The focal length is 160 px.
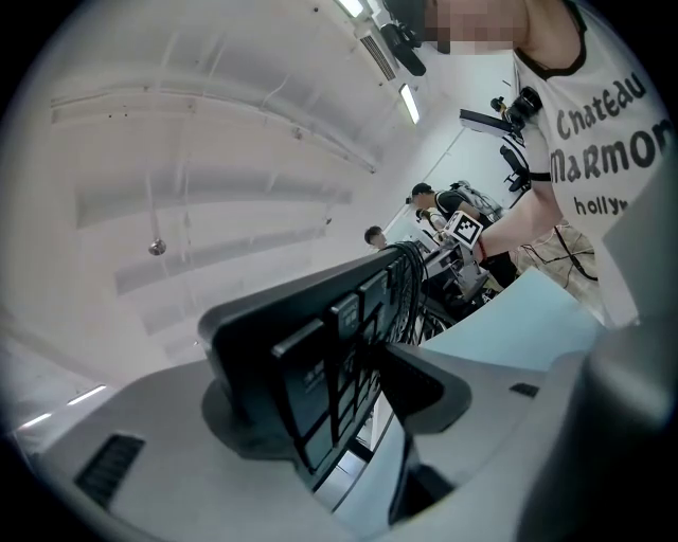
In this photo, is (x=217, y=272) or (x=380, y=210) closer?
(x=217, y=272)

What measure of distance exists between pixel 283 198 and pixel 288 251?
70.51 inches

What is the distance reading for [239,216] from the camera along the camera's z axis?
100.22 inches

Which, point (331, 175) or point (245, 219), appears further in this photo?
point (331, 175)

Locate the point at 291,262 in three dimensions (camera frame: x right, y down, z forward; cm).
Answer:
(-151.3, -22.2, 496.4)

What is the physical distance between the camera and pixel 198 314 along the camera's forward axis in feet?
10.596

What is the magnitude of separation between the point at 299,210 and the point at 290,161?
1.251 meters

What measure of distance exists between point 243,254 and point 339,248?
11.279 ft

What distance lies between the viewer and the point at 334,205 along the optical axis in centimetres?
446.1

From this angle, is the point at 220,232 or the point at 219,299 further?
the point at 219,299

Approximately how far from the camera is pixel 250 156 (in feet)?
6.095

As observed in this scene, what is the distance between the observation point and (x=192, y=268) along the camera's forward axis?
2.402 metres

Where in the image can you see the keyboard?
(308, 350)

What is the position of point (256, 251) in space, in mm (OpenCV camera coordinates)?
(-1977, -422, 3578)

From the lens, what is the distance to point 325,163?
301.2 centimetres

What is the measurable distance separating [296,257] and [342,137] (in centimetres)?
354.6

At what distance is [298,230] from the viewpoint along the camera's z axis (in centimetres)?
411.9

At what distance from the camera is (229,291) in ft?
12.118
